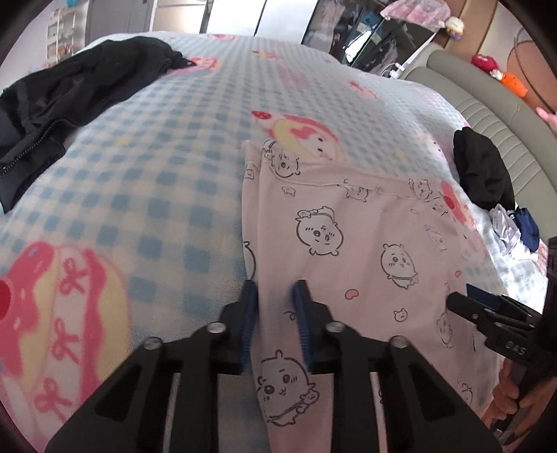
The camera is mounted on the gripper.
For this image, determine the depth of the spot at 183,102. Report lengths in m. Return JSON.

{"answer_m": 0.243}

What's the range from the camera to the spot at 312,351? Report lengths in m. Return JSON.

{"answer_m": 0.069}

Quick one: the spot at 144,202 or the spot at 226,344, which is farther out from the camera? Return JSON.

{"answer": "spot at 144,202"}

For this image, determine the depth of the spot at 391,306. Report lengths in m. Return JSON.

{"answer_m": 0.129}

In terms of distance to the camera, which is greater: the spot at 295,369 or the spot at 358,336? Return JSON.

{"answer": "spot at 295,369"}

